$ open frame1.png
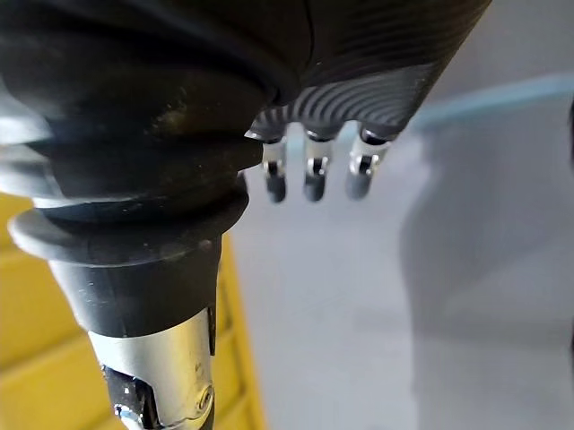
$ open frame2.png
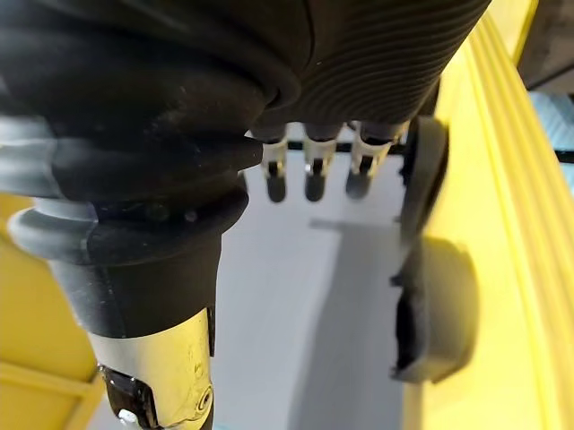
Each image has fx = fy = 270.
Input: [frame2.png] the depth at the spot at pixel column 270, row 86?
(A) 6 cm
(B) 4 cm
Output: (A)
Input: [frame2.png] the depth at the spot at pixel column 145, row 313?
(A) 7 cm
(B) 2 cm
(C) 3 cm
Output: (A)
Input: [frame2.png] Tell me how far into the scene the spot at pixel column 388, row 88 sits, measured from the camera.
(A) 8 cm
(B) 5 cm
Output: (A)
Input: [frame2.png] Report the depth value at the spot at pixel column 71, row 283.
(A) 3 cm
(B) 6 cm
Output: (B)
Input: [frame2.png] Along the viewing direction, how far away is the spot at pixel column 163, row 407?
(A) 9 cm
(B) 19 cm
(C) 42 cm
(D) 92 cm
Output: (A)
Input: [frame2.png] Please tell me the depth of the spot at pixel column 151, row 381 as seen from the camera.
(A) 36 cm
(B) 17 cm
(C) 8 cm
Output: (C)
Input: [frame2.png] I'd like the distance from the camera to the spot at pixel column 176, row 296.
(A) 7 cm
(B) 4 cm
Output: (A)
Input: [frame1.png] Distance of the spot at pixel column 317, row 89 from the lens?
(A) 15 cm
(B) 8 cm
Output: (B)
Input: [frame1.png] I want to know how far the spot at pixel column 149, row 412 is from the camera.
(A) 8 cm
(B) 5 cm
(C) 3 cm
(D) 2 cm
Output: (A)
